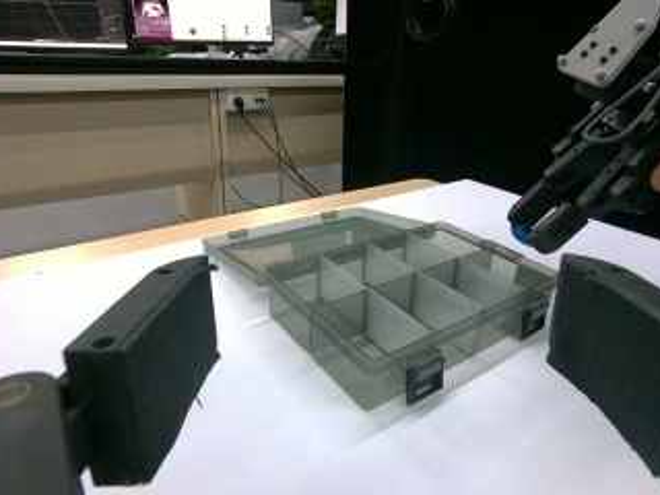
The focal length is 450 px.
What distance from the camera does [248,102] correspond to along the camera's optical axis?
5.421 feet

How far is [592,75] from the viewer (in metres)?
0.26

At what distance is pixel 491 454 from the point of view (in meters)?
0.24

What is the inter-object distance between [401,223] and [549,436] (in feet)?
1.05

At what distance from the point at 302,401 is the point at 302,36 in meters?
2.13

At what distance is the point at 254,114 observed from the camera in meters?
1.69

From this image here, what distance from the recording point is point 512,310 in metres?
0.31

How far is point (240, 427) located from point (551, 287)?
0.24 m

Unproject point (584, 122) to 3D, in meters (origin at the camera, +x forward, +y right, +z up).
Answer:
(0.325, 0.190, 0.093)

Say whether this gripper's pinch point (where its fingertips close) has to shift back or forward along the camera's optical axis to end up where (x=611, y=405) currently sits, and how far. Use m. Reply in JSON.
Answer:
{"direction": "back", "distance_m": 0.029}

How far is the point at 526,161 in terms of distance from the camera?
1.05 meters

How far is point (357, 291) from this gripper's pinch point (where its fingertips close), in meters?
0.21

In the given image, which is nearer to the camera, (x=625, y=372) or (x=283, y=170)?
(x=625, y=372)

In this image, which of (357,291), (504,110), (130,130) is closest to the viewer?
(357,291)

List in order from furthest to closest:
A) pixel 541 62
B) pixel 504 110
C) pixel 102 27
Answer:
pixel 102 27, pixel 504 110, pixel 541 62

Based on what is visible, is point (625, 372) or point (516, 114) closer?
point (625, 372)

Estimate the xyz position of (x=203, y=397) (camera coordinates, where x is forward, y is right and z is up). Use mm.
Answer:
(274, -76, -91)

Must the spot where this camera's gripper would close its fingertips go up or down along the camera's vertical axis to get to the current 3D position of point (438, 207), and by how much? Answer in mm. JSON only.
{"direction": "up", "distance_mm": 65}

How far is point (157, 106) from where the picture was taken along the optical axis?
5.084 ft

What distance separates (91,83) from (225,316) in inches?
52.29

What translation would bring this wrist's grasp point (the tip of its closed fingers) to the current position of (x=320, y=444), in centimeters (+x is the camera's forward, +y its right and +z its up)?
(13.1, -1.9, -10.0)

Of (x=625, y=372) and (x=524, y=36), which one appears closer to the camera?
(x=625, y=372)

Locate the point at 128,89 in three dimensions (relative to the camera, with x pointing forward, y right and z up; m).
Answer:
(1.482, -0.654, 0.515)

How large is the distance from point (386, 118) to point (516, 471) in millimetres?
1280

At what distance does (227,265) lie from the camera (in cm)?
40.9

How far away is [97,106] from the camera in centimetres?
147.2

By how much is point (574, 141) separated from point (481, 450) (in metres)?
0.23
